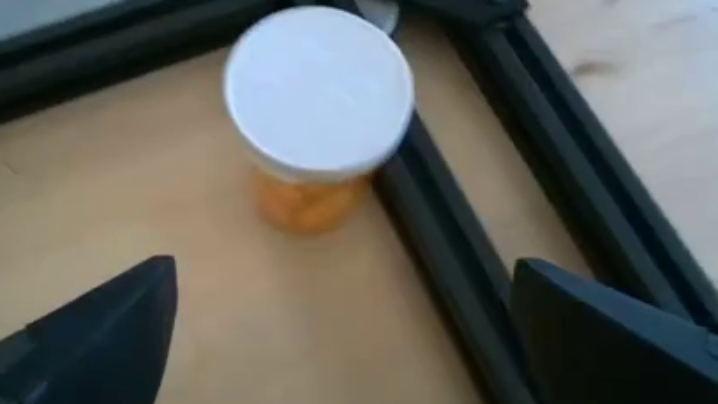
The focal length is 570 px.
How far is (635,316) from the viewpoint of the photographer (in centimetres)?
8.4

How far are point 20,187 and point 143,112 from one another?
0.162 ft

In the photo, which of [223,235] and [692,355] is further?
[223,235]

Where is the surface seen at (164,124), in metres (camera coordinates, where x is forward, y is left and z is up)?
(0.197, 0.070, 0.028)

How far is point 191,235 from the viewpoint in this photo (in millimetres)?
185

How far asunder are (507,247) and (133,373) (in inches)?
5.70

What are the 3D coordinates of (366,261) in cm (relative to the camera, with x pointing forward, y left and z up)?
(19.1, -0.2, -2.0)

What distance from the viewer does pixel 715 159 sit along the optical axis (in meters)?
0.222

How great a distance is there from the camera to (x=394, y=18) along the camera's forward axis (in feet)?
0.662

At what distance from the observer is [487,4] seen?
0.204m

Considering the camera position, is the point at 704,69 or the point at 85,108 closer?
the point at 85,108

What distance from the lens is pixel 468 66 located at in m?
0.220

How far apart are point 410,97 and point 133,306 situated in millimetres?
84

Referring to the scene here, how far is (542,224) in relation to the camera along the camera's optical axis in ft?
0.667

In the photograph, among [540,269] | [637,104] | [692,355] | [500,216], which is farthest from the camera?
[637,104]

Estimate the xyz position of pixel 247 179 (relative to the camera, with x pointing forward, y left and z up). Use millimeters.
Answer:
(194, 39, 8)

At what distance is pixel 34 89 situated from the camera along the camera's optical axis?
179 mm

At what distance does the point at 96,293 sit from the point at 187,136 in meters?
0.124

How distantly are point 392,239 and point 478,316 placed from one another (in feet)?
0.130

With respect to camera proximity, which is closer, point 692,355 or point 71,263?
point 692,355

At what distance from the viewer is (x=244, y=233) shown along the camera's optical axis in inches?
7.39

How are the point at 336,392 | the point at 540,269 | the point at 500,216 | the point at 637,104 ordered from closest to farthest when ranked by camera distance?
the point at 540,269 → the point at 336,392 → the point at 500,216 → the point at 637,104

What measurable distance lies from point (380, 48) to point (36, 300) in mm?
131
